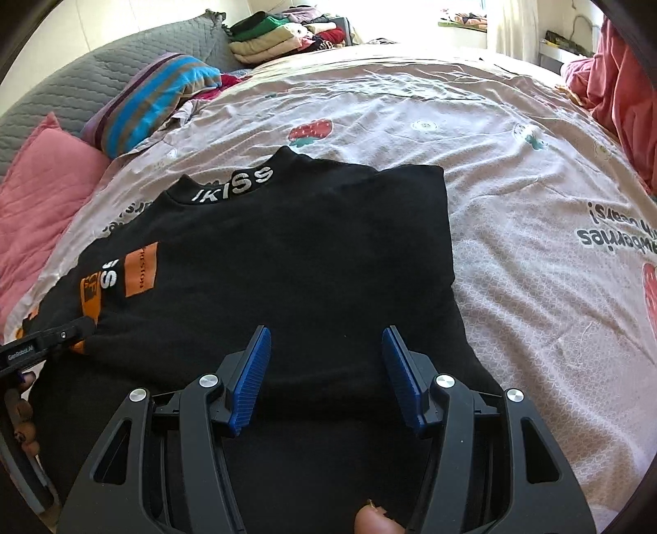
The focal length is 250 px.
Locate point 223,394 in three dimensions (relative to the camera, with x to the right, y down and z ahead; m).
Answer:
(-0.034, 0.041, 0.071)

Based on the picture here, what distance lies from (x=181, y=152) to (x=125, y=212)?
15.9 centimetres

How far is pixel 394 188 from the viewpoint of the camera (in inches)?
6.46

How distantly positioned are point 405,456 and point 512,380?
6.3 centimetres

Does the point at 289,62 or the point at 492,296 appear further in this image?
the point at 289,62

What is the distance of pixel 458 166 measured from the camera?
0.640 feet

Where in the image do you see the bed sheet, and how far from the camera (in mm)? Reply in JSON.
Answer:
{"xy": [513, 185], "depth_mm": 167}

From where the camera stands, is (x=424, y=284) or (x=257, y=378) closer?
(x=257, y=378)

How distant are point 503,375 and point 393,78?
519mm

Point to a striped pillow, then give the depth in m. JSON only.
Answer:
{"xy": [160, 90], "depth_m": 0.526}

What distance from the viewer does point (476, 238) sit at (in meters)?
0.147

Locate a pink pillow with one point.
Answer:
(37, 180)

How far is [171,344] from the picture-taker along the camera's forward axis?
0.441ft

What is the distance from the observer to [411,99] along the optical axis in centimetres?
30.2

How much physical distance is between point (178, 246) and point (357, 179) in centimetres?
16.0

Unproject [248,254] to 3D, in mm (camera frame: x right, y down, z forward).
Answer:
(-53, -10, 166)

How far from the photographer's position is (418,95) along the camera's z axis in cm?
30.9

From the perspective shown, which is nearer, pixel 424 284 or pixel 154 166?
pixel 424 284

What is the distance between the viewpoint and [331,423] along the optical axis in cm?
9.4

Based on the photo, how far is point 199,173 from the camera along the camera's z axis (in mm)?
276
